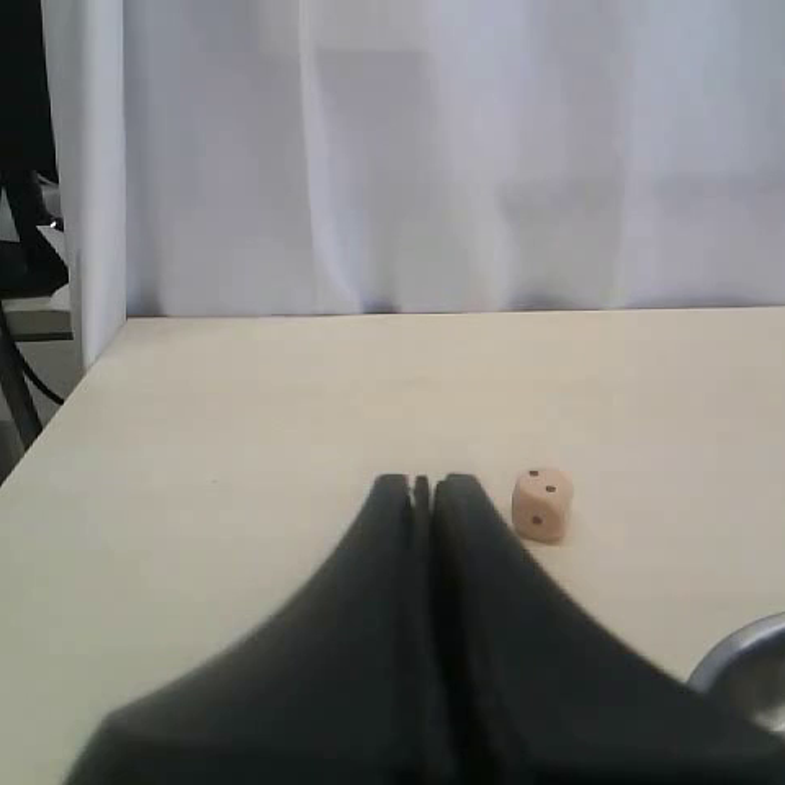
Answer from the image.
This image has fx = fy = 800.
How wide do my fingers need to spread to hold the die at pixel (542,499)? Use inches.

1.2

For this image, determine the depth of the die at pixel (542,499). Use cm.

42.3

